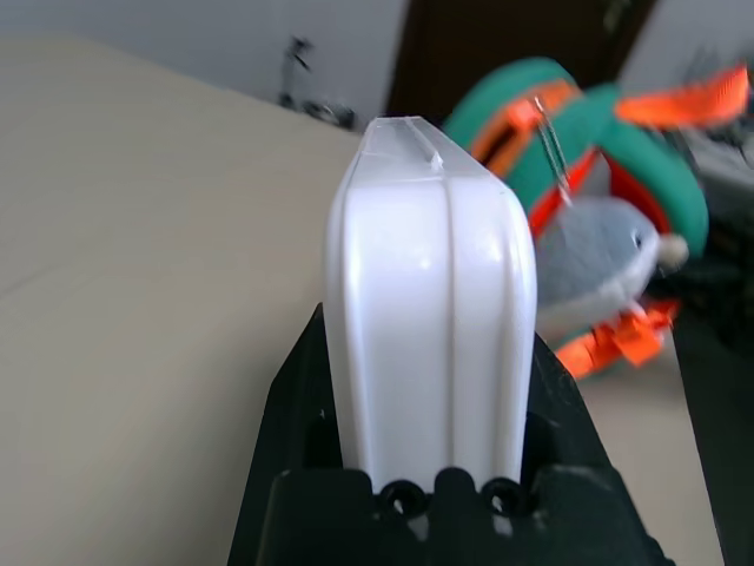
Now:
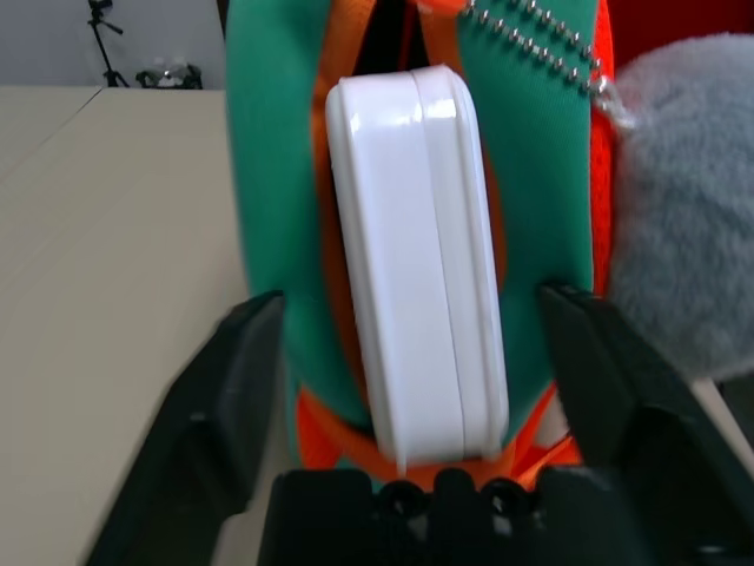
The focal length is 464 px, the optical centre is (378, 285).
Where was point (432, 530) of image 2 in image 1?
on the gripper
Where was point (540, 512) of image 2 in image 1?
on the gripper
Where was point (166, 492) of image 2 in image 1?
on the gripper
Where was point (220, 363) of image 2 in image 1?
on the gripper
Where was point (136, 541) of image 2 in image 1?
on the gripper
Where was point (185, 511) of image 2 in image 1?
on the gripper
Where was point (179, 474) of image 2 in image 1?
on the gripper
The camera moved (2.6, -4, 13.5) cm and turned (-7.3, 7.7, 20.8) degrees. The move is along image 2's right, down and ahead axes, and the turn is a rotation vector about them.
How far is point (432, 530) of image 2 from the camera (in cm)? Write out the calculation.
Same point in image 1: it moves with the camera, so can't triangulate
Depth by eye ≈ 6.0 cm
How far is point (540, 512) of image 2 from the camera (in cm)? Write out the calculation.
Same point in image 1: it moves with the camera, so can't triangulate
Depth by eye ≈ 6.2 cm
